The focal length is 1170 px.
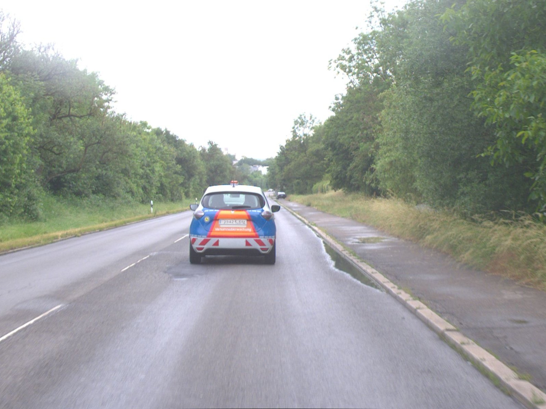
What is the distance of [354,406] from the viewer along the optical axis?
812 centimetres

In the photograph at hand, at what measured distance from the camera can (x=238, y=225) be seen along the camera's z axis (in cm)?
2195

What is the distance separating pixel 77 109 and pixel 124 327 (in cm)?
5812

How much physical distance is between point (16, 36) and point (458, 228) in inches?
1621

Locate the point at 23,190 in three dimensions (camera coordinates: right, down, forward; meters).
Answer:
(-11.18, -0.65, 52.35)

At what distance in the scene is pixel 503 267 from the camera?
19.0 metres

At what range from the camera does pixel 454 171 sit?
103 ft

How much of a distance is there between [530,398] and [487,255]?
12737 millimetres

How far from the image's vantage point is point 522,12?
63.9 ft

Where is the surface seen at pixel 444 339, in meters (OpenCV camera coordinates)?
(1.70, 1.33, 11.60)

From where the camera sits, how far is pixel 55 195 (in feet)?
215

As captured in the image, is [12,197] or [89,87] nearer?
[12,197]

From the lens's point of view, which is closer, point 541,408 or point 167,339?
point 541,408

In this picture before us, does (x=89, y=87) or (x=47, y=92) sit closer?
(x=47, y=92)

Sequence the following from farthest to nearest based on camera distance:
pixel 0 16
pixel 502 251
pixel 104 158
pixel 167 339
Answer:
pixel 104 158 → pixel 0 16 → pixel 502 251 → pixel 167 339

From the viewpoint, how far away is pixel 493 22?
20367 millimetres

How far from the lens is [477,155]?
27307mm

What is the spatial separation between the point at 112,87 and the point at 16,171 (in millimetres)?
19986

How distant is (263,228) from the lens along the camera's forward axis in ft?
79.4

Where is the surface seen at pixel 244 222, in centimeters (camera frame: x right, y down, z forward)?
(-53, 33, 2197)

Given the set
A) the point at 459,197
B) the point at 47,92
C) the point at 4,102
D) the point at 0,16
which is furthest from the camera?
the point at 0,16

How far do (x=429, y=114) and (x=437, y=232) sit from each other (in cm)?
298

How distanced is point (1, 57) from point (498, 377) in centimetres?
5132
